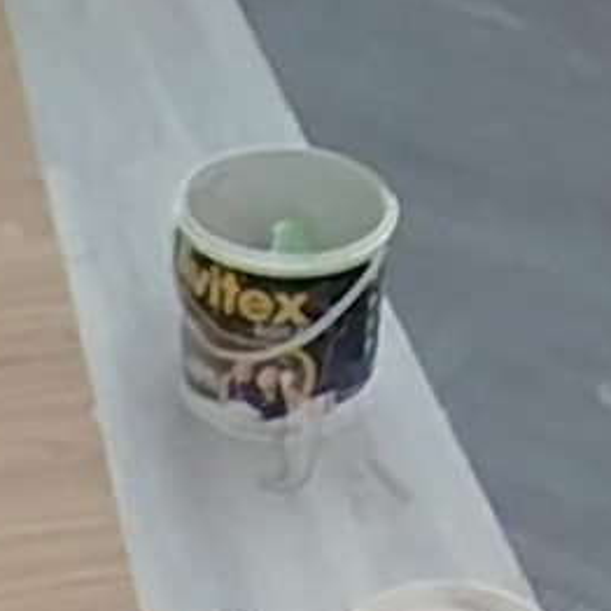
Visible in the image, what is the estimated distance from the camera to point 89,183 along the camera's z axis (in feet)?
5.199

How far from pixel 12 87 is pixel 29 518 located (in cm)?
73.6

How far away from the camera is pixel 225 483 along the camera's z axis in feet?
3.926

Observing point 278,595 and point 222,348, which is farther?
point 222,348

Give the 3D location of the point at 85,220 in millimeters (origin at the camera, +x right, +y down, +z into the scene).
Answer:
(-228, -88, 1521)

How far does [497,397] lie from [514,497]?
0.154 m

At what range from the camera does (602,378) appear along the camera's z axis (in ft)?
4.427

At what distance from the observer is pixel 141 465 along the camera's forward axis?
1.220 m

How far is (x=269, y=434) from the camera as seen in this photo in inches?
49.11

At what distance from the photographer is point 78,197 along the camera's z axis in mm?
1561

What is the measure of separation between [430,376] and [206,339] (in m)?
0.244

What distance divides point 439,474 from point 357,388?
0.102 metres

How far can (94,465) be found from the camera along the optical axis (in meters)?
1.229

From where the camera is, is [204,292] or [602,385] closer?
[204,292]

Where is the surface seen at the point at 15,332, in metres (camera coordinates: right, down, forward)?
(-0.276, 0.025, 1.384)

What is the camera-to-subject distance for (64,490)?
47.51 inches

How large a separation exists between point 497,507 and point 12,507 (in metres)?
0.403

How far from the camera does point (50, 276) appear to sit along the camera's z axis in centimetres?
145.5

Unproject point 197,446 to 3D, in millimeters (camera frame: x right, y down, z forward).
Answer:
(-93, 121, 1247)

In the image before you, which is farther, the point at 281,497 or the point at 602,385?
the point at 602,385

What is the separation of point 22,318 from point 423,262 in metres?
0.400
